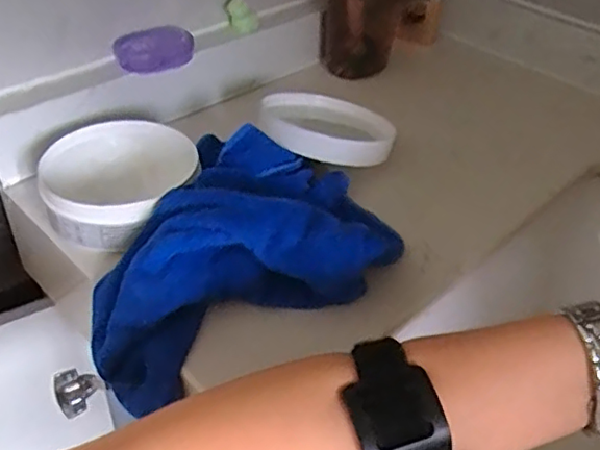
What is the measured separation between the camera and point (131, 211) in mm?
377

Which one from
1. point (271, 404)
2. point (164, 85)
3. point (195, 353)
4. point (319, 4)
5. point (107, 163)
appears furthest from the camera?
point (319, 4)

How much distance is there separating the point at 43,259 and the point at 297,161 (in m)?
0.229

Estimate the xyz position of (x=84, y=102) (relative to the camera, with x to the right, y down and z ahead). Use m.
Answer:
(-0.158, -0.090, 0.460)

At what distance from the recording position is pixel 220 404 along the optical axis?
254 mm

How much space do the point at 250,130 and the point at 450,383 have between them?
9.06 inches

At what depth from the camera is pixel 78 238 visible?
0.392m

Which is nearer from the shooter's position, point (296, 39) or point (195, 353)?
point (195, 353)

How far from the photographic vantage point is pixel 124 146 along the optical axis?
1.471 feet

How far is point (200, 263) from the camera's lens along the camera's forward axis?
1.143ft

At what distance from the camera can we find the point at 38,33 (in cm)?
43.8

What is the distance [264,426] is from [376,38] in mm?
420

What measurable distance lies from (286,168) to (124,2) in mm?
183

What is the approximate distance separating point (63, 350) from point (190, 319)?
24.4 cm

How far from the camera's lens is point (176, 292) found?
34.3cm

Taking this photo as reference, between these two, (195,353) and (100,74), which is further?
(100,74)

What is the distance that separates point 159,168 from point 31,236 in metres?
0.123

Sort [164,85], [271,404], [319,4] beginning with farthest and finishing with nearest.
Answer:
[319,4] > [164,85] > [271,404]

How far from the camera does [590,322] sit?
0.261m

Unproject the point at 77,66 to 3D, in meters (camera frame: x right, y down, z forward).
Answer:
(-0.168, -0.120, 0.473)

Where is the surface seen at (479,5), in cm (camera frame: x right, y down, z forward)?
(18.3, -22.4, 63.9)

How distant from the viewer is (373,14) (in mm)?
556

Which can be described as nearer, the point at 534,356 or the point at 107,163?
the point at 534,356
